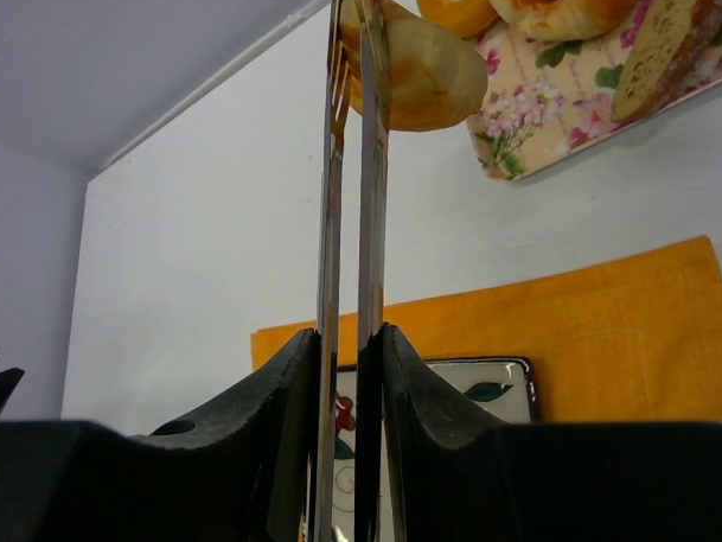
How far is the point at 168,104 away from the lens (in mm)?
779

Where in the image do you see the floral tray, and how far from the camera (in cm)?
(542, 121), 34.9 cm

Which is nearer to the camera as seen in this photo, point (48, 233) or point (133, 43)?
point (133, 43)

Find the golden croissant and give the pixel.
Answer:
(421,65)

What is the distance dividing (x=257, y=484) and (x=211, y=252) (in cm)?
57.7

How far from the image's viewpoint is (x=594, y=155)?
0.323 metres

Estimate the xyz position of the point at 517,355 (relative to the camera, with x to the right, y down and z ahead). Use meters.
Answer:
(0.109, 0.059, 0.326)

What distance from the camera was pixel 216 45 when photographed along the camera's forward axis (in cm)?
65.5

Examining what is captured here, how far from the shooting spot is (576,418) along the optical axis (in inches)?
11.57

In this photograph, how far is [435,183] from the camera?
405 mm

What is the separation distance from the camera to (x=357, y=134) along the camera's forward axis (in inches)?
18.79

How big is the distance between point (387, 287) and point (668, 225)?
0.713 ft

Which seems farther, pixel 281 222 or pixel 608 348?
pixel 281 222

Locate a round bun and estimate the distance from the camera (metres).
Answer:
[560, 8], 0.323 metres

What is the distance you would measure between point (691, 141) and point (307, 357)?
293mm

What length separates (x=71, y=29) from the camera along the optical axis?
61.4 centimetres

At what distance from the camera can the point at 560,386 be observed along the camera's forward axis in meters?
0.304

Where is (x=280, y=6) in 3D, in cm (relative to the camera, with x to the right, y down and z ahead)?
(-10.3, -33.8, 59.7)

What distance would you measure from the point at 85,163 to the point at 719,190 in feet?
3.400

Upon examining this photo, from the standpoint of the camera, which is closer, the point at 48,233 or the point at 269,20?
the point at 269,20

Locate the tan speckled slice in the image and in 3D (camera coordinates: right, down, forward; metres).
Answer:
[666, 32], at (0.177, -0.138, 0.267)
